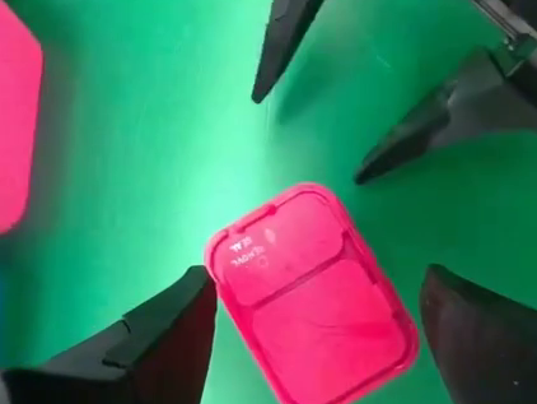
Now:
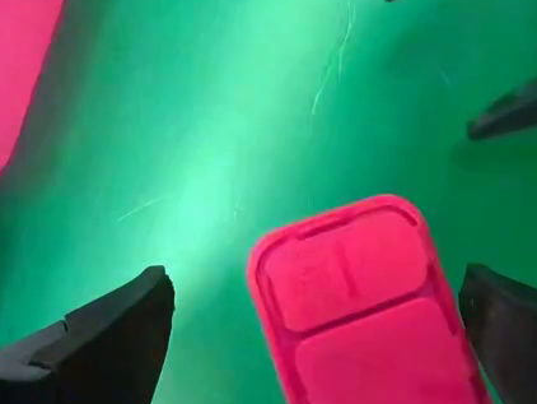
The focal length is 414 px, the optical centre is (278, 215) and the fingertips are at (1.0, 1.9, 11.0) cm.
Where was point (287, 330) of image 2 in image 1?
[242, 306]
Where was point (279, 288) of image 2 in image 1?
[230, 273]
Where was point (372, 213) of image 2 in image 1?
[293, 200]
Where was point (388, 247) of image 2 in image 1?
[309, 224]
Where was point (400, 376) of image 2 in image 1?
[334, 329]
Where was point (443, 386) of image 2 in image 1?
[373, 327]
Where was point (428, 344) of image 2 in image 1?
[355, 296]
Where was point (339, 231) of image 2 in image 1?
[269, 219]
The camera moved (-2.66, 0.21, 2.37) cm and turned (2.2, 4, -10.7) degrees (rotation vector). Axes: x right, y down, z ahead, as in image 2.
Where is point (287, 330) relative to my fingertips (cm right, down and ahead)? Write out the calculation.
Match in image 1: (242, 306)
Lens distortion: small
With the camera's turn undone = (242, 306) rotated by (-2.2, -4, 10.7) degrees = (194, 313)
Disparity in x = 194 - 287 = -93 px
Pixels from centre = 194 - 278 = -84 px
Depth = (focal length * move right - pixels from centre * move ahead) / disparity = (414 * (-2.66) - (-84) * 2.37) / (-93) = (-1101.24 - (-199.08)) / (-93) = -902.16 / (-93) = 9.7 cm
Right of the camera = (x - centre x) * depth / focal length = (287 - 278) * 9.7 / 414 = 0.2 cm
Down from the camera = (y - centre y) * depth / focal length = (330 - 215) * 9.7 / 414 = 2.7 cm
Offset = (right, down, depth) - fingertips = (0.2, 2.7, 9.7) - (1.0, 1.9, 11.0) = (-0.8, 0.8, -1.3) cm
Would closing now pinch that exact spot? yes
